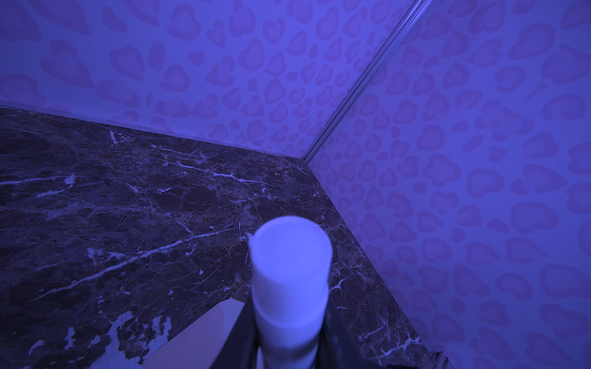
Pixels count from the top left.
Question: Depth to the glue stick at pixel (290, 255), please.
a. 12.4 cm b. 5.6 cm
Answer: b

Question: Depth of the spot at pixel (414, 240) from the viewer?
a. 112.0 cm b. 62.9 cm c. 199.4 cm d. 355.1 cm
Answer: b

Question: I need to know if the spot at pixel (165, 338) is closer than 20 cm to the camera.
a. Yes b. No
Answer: b

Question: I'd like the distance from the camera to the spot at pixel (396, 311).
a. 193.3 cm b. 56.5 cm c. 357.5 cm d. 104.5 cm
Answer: b

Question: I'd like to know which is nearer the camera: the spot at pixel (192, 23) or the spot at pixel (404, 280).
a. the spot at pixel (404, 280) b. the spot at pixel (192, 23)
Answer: b

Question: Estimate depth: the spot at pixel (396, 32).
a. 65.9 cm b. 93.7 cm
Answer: a

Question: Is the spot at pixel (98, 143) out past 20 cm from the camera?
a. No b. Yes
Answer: b

